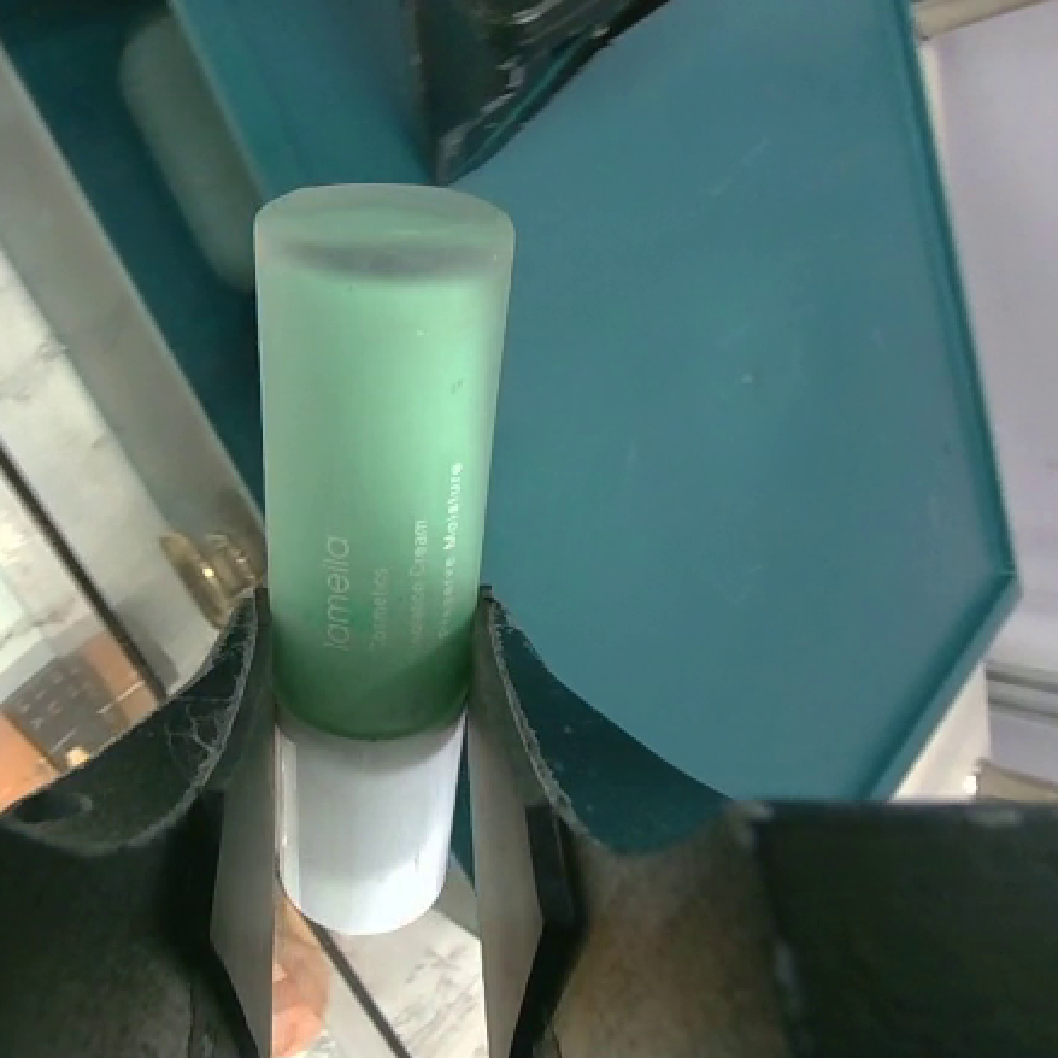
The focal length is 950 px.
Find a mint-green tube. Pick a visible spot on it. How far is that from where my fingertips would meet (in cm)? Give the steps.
Where the fingertips would meet: pixel (381, 625), depth ~ 14.9 cm
Mint-green tube: pixel (384, 280), depth ~ 10.3 cm
Forward = object depth - fingertip depth = 10.3 - 14.9 = -4.6 cm
Right of the fingertips ~ 0.1 cm
Down from the fingertips ~ -4.4 cm
Total distance = sqrt(forward**2 + right**2 + down**2) = sqrt((-4.6)**2 + 0.1**2 + (-4.4)**2) = 6.4 cm
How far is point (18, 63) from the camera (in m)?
0.207
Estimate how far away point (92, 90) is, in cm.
21.7
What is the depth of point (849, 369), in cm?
28.2
